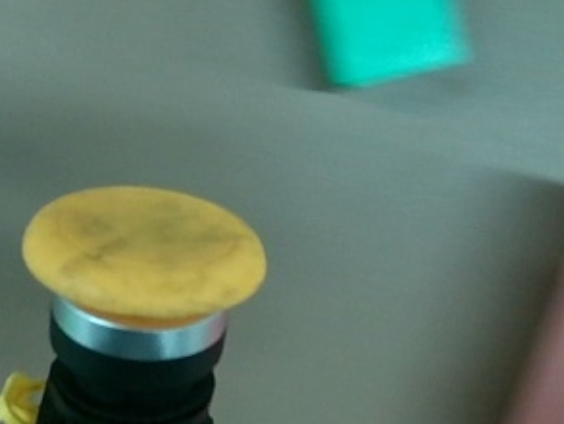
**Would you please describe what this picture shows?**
A rounded, smudged cap on a black base with a silvery ring stands in front of a plain grey surface, with a blurry block-like object at the top and a patch of another colour at the lower right.

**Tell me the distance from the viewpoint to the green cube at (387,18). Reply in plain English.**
0.304 m or so.

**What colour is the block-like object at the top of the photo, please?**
Bright turquoise green

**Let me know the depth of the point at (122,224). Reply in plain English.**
Around 0.129 m.

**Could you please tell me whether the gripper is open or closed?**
I can't tell whether the gripper is open or closed, as its jaws aren't clearly visible.

